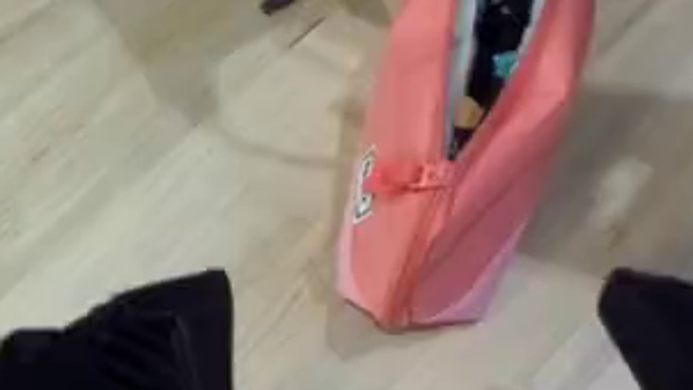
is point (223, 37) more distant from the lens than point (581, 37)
Yes
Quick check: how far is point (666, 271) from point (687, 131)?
8.4 cm
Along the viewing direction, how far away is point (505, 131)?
39.4 cm
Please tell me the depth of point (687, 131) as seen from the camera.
48.8 cm
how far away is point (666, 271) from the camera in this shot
45.4 cm
